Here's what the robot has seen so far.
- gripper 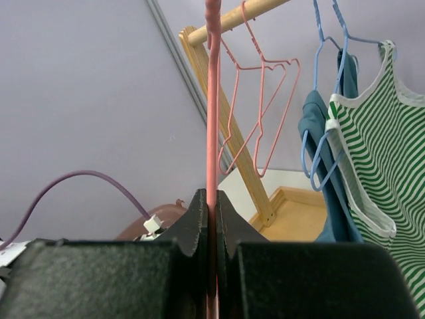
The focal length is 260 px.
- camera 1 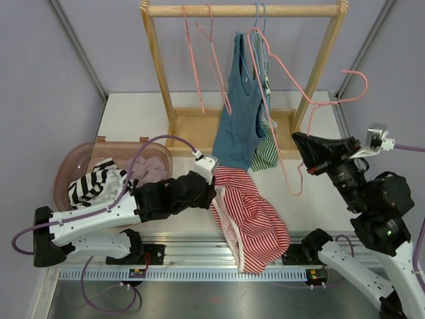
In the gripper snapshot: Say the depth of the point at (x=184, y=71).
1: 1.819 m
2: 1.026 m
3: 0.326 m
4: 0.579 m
2
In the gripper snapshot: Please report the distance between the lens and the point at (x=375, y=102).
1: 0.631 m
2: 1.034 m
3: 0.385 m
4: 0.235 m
3
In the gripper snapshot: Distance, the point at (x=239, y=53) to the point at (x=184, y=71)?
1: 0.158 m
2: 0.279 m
2
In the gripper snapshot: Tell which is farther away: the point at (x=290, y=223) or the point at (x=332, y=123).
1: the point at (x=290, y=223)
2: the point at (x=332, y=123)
1
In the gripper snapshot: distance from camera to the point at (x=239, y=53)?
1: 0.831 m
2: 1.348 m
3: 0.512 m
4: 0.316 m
1
